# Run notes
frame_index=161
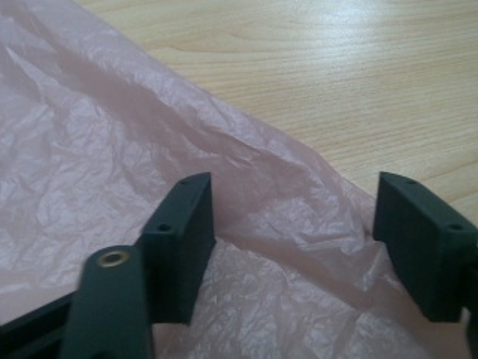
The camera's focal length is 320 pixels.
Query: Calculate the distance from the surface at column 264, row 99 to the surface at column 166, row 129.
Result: Somewhere around 4.9 centimeters.
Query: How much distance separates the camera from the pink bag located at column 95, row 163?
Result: Around 12.4 centimeters.
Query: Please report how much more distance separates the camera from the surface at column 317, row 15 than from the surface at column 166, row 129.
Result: Just about 5.2 centimeters.
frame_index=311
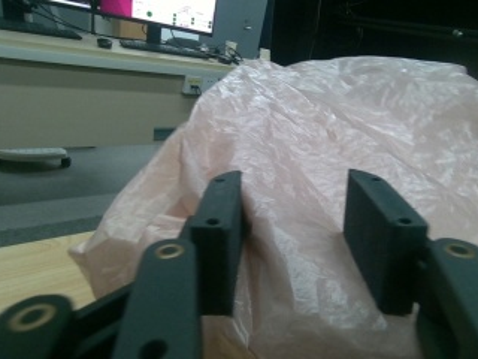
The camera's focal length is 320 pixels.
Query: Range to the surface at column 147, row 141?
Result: Looks like 160.6 centimeters.
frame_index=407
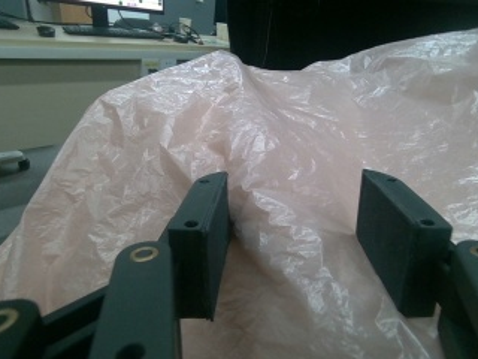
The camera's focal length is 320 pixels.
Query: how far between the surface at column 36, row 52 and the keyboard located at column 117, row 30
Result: About 49.9 centimeters.
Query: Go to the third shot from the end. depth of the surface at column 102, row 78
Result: The camera is 14.5 centimeters from the surface at column 102, row 78.
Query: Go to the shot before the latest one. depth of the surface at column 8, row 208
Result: Estimated at 152.1 centimeters.
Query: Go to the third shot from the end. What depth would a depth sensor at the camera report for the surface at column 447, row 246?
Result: Somewhere near 7.0 centimeters.
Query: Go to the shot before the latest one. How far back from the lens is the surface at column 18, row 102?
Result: The depth is 128.7 centimeters.
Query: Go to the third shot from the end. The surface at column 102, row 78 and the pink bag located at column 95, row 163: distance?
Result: 4.5 centimeters
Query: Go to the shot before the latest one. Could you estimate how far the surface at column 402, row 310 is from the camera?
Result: Close to 7.7 centimeters.
